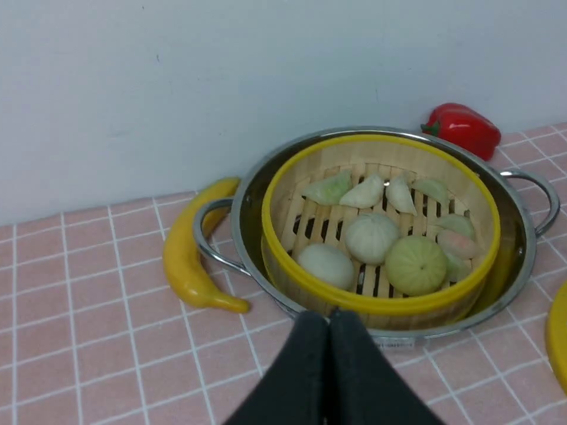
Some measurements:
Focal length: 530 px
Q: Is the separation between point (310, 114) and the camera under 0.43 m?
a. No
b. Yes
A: a
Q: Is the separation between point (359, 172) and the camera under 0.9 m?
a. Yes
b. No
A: a
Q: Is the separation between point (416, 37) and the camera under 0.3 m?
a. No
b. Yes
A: a
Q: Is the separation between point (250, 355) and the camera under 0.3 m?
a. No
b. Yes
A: a
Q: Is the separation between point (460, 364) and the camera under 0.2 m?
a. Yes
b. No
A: b
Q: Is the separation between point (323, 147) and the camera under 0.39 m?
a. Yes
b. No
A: b
